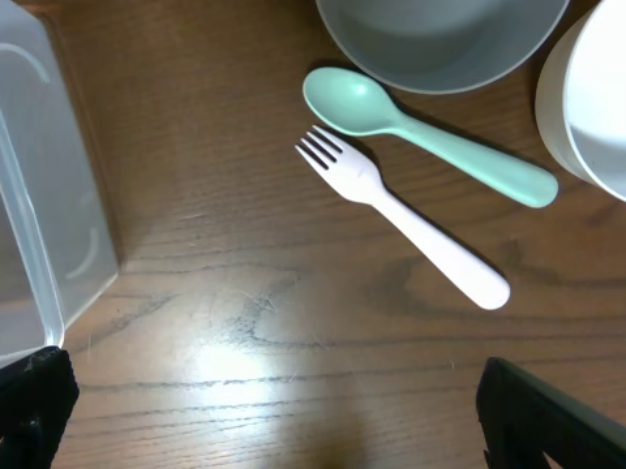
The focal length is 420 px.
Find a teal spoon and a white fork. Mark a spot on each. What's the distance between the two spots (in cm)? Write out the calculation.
Teal spoon: pixel (347, 99), depth ≈ 23.6 cm
White fork: pixel (344, 168), depth ≈ 24.6 cm
Gap in the image plane ≈ 3.7 cm
Depth gap = 24.6 - 23.6 = 1.0 cm
Total distance = √(gap in the image plane² + depth gap²) = √(3.7² + 1.0²) = 3.8 cm
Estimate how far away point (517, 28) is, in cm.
21.0
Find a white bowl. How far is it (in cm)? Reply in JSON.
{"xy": [614, 85], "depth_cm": 23.7}
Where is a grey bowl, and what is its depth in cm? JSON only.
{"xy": [437, 46], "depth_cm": 23.6}
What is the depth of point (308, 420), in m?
0.28
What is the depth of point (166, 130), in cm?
25.2
